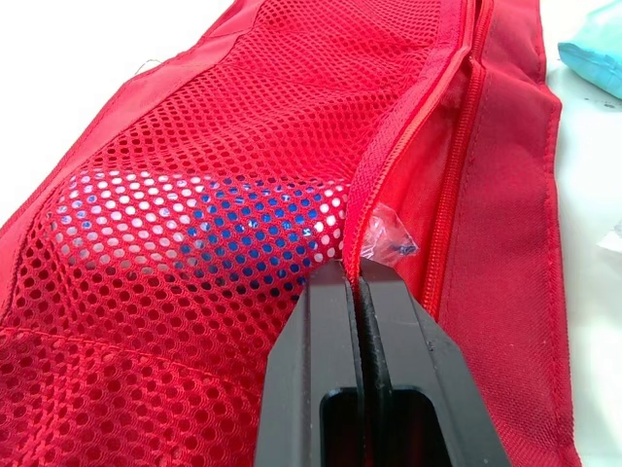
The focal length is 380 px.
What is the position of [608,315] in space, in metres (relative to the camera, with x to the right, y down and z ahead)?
(0.085, 0.023, 0.108)

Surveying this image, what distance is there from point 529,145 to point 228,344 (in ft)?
0.462

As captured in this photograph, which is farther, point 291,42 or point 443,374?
point 291,42

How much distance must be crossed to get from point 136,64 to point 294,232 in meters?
0.159

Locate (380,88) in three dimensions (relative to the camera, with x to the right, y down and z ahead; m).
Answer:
(0.026, -0.056, 0.147)

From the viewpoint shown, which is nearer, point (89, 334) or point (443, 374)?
point (443, 374)

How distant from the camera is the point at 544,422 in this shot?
0.094 meters

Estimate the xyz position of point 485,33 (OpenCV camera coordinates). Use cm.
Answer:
(7.7, -8.9, 16.8)

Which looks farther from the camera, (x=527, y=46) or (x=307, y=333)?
(x=527, y=46)

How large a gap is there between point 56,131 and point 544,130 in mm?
211

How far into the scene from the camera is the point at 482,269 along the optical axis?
123 mm

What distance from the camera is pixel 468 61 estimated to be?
5.89 inches

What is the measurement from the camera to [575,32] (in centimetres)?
18.0

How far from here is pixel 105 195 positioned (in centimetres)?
10.6

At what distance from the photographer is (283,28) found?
0.568ft

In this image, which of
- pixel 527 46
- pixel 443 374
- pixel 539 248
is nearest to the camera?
pixel 443 374

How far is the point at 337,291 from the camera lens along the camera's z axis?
73 mm

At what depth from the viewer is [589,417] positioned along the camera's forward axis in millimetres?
93

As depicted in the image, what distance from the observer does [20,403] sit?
0.284 feet

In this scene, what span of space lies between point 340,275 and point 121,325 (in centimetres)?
5.8

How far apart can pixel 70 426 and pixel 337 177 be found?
0.093 meters

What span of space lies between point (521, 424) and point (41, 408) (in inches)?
4.50

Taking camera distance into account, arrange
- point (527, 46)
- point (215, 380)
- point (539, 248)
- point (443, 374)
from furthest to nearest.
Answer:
point (527, 46), point (539, 248), point (215, 380), point (443, 374)
